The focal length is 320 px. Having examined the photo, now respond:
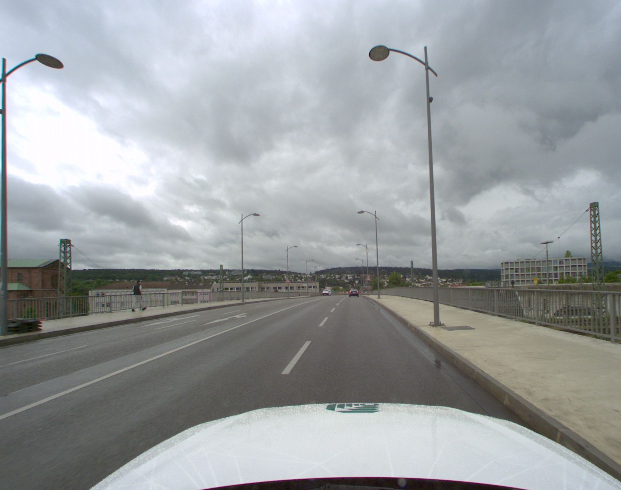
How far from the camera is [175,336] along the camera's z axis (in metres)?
10.7

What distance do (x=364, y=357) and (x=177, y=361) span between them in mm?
3988

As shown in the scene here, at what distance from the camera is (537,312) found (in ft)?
25.6

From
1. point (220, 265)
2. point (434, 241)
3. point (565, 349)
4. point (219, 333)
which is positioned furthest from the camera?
point (220, 265)

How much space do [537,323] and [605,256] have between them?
750 inches

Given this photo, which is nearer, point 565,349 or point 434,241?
point 565,349

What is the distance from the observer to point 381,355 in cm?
681

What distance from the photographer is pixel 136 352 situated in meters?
8.08

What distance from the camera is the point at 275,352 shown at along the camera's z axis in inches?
293

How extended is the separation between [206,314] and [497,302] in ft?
46.5

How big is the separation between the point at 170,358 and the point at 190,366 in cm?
131

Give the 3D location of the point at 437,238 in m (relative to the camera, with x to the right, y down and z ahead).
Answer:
(3.90, -0.19, 9.57)

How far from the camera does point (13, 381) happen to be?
6138 millimetres

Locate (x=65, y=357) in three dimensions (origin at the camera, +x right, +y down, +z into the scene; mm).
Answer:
(-5557, 2601, 7922)

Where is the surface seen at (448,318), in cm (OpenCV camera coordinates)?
(503, 264, 1103)

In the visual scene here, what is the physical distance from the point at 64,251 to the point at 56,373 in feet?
74.3

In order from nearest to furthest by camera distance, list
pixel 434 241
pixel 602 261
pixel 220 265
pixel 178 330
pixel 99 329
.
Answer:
pixel 434 241
pixel 178 330
pixel 99 329
pixel 602 261
pixel 220 265

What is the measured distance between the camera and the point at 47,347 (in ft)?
31.4

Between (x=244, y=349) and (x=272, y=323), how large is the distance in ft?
14.9

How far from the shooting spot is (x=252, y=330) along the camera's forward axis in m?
11.0

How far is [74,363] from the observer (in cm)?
726

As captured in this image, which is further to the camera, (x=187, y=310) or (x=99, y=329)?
(x=187, y=310)

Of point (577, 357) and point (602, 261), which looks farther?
point (602, 261)
